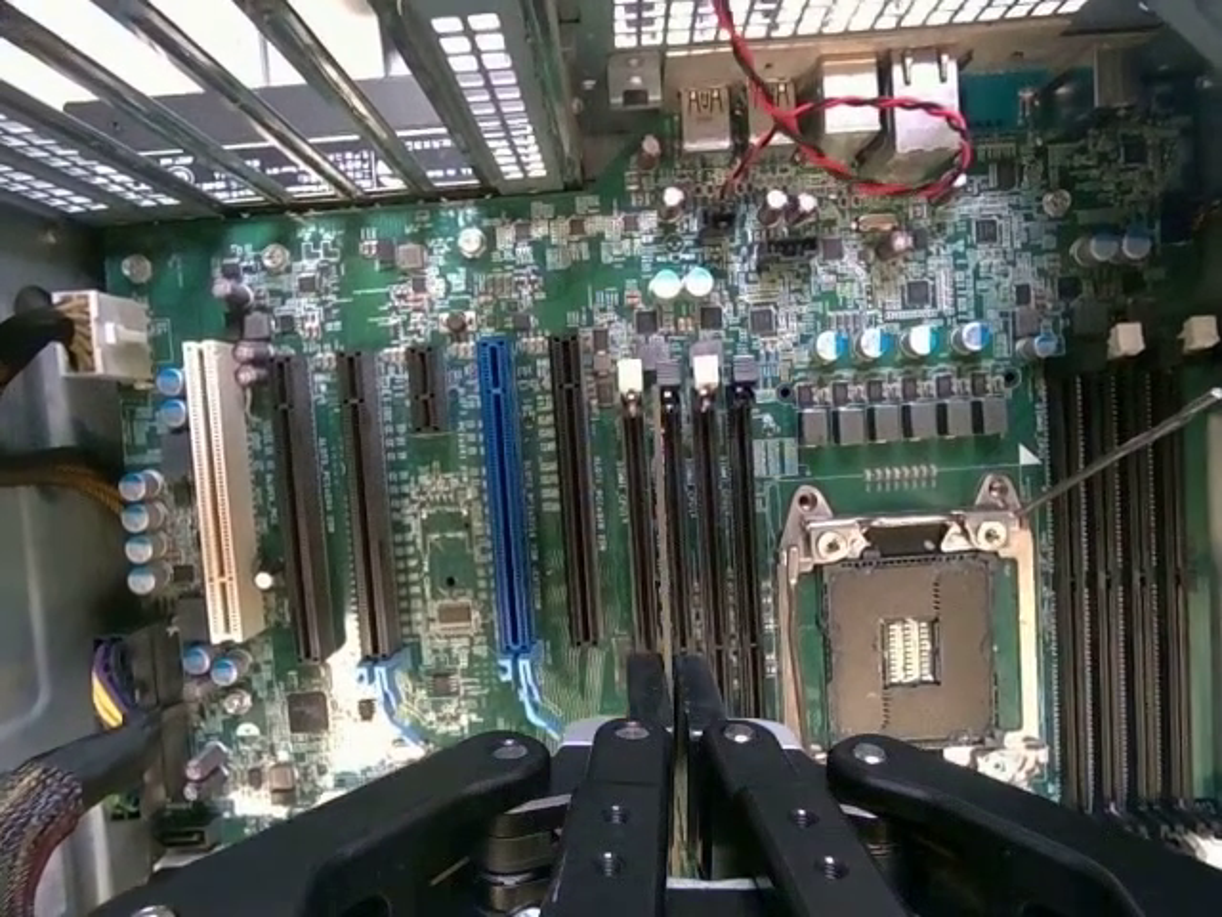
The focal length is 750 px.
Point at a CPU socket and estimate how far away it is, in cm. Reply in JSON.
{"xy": [915, 633], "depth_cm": 22.3}
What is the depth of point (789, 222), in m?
0.216
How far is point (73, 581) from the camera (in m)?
0.211
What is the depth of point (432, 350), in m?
0.217
